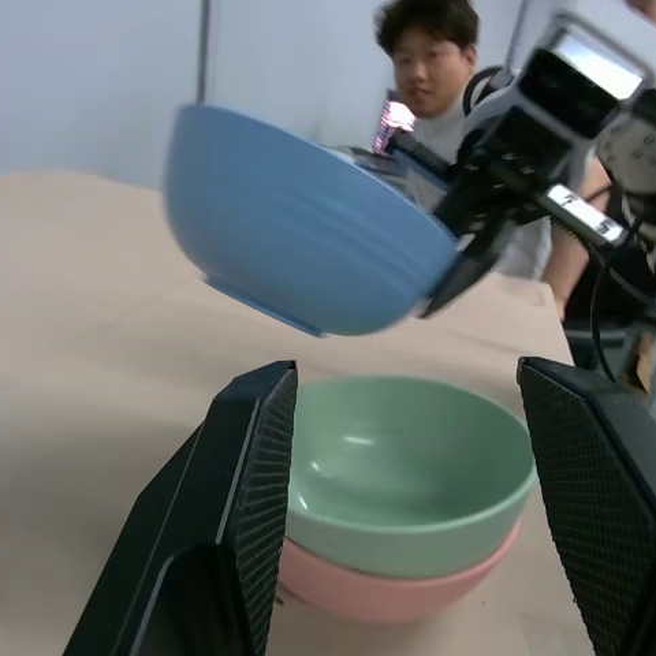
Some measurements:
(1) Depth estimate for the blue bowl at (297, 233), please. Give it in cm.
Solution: 18.7 cm
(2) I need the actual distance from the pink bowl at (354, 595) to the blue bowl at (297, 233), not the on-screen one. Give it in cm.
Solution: 13.4 cm
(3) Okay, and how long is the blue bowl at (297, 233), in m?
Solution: 0.111 m
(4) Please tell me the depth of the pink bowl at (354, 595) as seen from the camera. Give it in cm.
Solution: 19.9 cm
